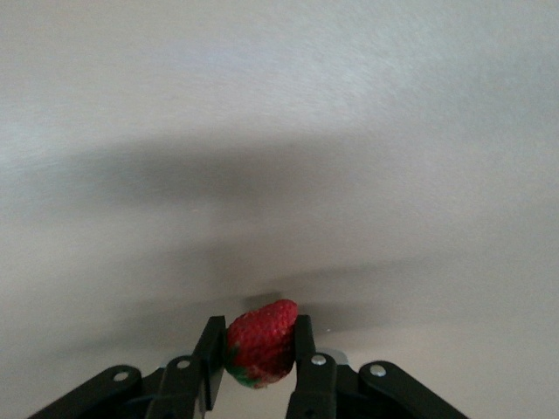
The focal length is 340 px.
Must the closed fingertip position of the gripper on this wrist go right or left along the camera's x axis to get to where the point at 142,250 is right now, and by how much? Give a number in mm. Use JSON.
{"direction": "left", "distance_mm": 55}

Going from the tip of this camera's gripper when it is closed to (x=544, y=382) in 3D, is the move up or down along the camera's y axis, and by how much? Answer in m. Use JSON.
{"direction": "down", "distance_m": 0.031}

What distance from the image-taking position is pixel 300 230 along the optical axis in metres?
0.158

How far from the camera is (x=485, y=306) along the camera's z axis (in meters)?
0.167

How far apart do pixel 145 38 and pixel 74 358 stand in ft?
0.530

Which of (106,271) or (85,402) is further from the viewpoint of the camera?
(106,271)

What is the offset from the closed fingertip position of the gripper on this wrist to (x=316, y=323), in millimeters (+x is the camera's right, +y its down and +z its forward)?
(28, -3, 6)

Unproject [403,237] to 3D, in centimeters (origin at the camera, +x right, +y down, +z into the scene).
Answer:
(5.7, 1.3, 15.8)

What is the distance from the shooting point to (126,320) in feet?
0.558

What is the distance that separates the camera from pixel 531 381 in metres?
0.178

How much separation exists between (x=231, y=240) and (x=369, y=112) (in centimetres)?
8.4

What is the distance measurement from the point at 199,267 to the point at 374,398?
96 millimetres

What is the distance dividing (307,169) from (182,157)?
56mm

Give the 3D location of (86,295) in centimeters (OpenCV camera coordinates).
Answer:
(-9.7, 4.2, 16.7)

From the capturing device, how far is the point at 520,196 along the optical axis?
0.153 m

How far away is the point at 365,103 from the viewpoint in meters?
0.143

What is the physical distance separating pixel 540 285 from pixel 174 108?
0.628 ft

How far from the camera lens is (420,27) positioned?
0.443ft

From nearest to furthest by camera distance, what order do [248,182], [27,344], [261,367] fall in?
[261,367], [248,182], [27,344]

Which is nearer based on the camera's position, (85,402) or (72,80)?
(85,402)

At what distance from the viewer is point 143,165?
0.493 ft

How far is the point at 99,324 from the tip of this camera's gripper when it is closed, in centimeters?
8.2

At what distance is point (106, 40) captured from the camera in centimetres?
13.7

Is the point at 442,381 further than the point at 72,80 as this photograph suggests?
Yes

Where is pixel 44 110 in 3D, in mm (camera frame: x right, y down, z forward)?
(-102, -43, 144)

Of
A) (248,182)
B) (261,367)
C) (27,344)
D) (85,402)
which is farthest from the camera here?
(27,344)
